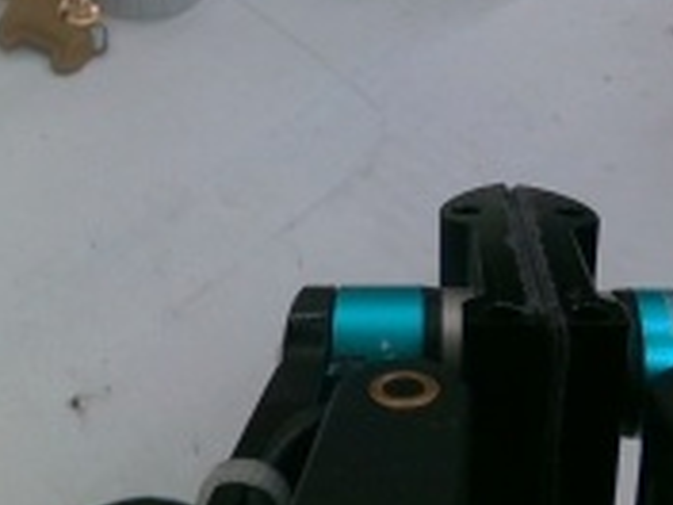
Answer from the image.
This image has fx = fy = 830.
Estimate the camera's range to the spot at (663, 59).
About 0.389 metres.

Please report the distance between the lens and the spot at (311, 174).
About 0.324 metres.

From the camera, how far is the spot at (78, 223)?
About 0.299 metres.

